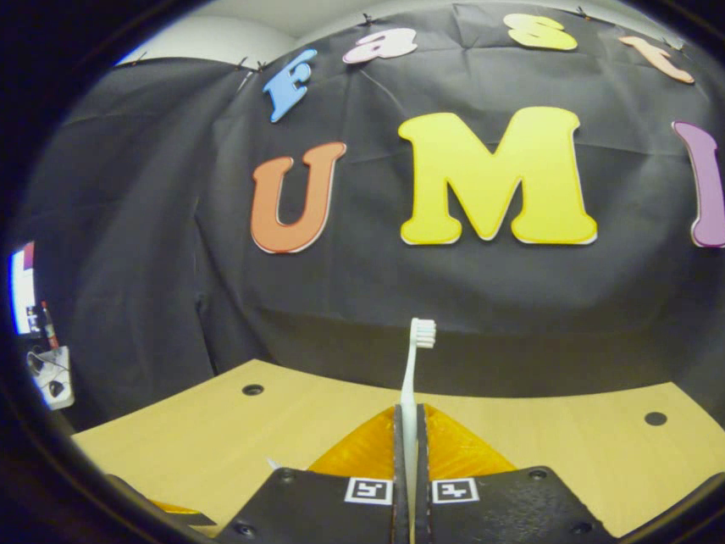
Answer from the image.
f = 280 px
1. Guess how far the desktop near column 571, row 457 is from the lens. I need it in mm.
223 mm
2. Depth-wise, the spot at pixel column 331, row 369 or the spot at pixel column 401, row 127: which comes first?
The spot at pixel column 401, row 127
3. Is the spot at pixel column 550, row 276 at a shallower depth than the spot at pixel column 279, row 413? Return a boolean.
True
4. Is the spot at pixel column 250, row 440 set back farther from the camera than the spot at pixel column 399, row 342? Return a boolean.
False
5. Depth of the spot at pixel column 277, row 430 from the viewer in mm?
406 mm
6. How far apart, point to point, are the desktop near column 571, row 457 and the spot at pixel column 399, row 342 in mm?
414 mm
